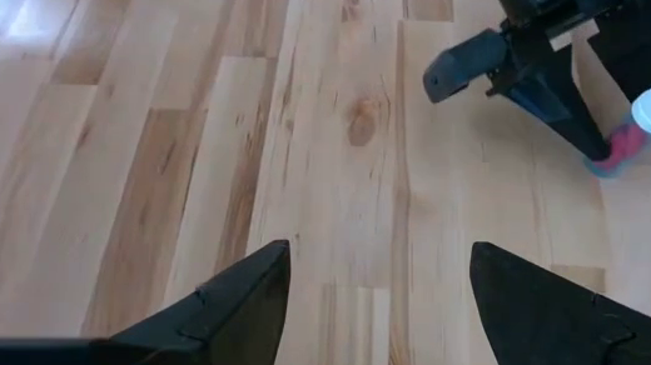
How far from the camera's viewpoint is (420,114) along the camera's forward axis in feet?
0.919

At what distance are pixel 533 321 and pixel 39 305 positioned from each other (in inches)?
10.83

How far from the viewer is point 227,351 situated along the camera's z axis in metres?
0.063

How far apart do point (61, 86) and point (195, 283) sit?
0.192 meters

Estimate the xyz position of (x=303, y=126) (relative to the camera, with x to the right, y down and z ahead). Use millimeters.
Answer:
(-15, -38, 284)

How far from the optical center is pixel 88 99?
30.9cm

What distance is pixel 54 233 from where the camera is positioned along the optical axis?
0.266m

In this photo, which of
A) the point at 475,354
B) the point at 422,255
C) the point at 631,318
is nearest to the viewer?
the point at 631,318

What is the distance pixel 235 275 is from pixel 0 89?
0.339 m

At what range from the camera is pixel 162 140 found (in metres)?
0.289

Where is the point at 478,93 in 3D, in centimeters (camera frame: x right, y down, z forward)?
(11.0, -6.4, 28.3)

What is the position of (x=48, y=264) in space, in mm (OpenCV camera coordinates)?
(-170, 51, 258)

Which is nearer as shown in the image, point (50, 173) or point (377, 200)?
point (377, 200)

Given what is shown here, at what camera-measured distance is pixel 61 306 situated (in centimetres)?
24.6

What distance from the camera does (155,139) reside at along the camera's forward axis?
0.950 feet

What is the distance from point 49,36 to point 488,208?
361 millimetres

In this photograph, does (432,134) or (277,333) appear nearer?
(277,333)

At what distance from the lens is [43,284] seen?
0.830 ft

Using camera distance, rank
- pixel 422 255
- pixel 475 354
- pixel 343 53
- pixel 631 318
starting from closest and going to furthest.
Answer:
pixel 631 318, pixel 475 354, pixel 422 255, pixel 343 53

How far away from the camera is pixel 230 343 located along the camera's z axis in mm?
64

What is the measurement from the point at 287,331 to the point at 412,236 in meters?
0.092

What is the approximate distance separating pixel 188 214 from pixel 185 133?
2.41 inches

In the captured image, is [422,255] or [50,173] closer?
[422,255]
